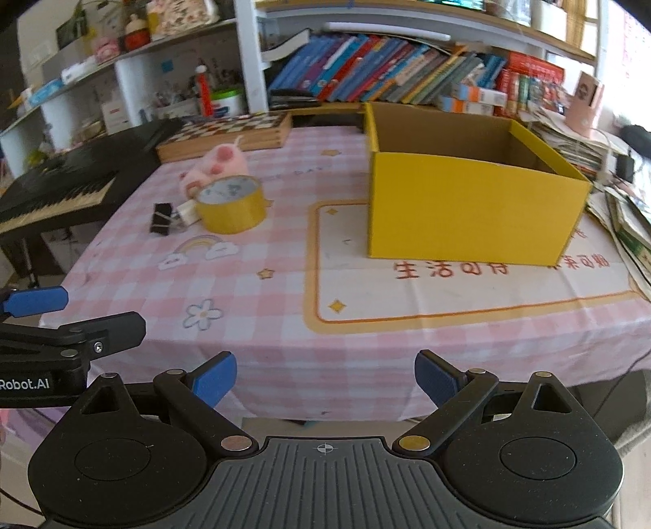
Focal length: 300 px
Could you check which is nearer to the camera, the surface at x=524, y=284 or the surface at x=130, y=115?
the surface at x=524, y=284

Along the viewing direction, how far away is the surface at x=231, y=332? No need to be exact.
approximately 25 cm

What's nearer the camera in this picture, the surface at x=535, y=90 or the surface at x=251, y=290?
the surface at x=251, y=290

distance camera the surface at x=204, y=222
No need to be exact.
approximately 36 cm

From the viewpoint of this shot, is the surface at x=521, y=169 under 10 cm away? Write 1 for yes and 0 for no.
0

